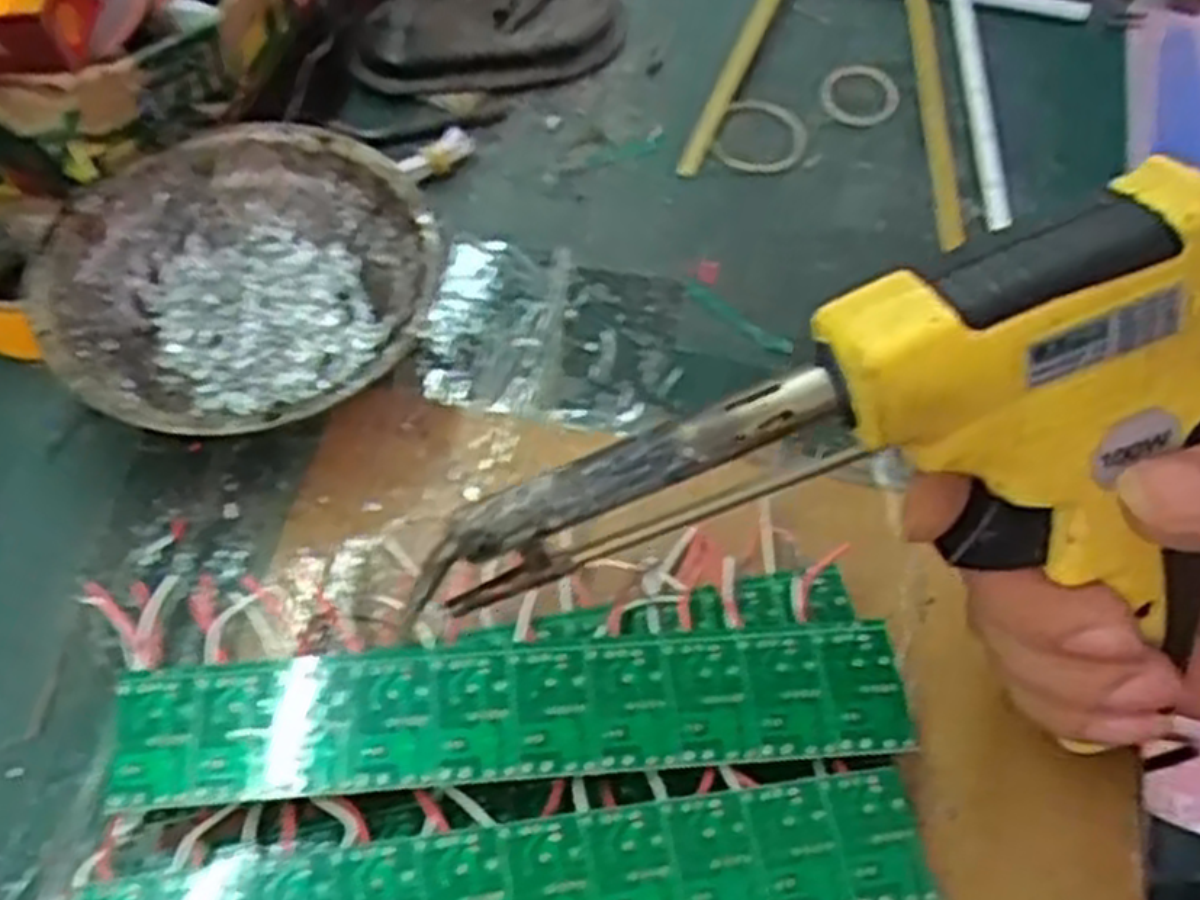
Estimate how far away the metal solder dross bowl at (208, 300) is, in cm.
38.4
